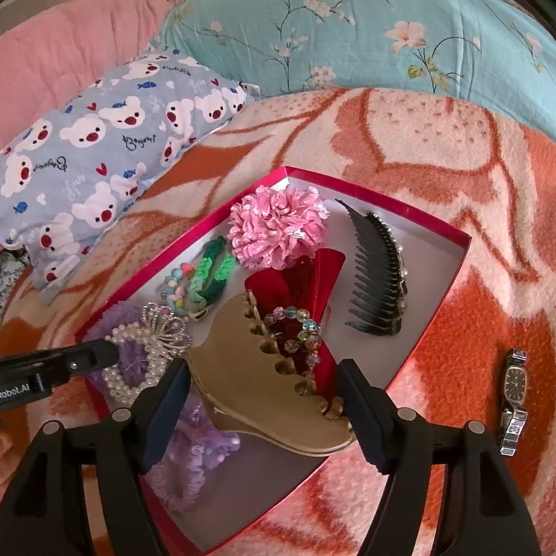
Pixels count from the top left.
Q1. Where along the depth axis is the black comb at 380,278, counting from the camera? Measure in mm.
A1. Roughly 167 mm

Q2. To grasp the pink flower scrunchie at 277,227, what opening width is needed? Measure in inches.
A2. Roughly 3.1 in

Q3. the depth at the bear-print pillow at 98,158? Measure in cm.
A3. Roughly 29.2 cm

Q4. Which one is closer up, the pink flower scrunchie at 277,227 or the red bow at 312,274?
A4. The red bow

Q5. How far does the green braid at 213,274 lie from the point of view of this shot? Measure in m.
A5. Roughly 0.220 m

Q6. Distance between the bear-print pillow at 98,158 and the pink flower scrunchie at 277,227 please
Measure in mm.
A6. Roughly 302 mm

